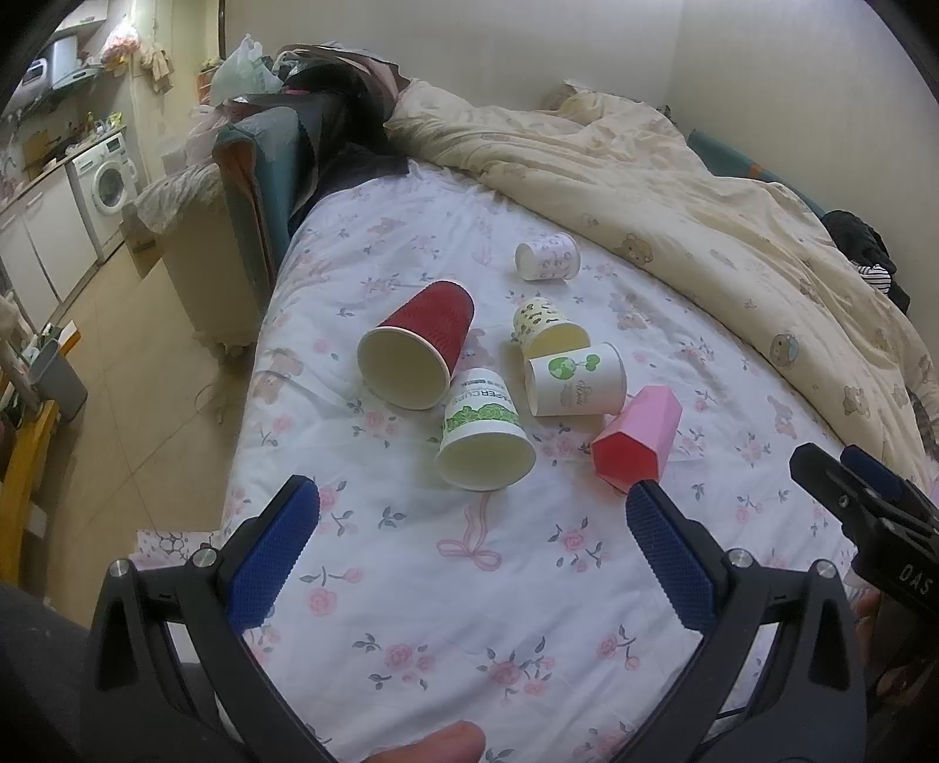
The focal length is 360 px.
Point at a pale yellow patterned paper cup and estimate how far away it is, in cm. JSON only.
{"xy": [487, 451], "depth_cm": 25.3}
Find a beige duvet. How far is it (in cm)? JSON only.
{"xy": [601, 165], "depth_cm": 71.1}
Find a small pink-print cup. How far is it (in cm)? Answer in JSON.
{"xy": [543, 258], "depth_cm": 45.4}
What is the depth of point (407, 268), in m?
0.46
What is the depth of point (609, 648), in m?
0.20
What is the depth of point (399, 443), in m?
0.30
